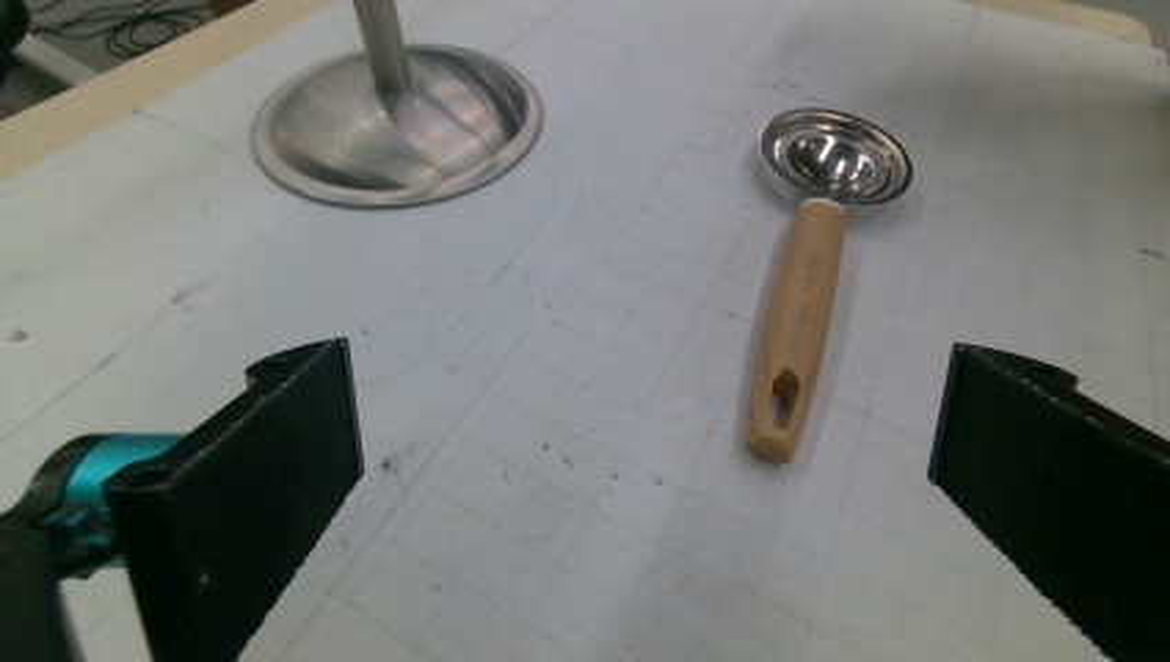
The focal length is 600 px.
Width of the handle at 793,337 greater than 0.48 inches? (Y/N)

Y

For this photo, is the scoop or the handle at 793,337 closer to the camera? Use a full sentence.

Between the handle at 793,337 and the scoop, the nearer to the camera turns out to be the handle.

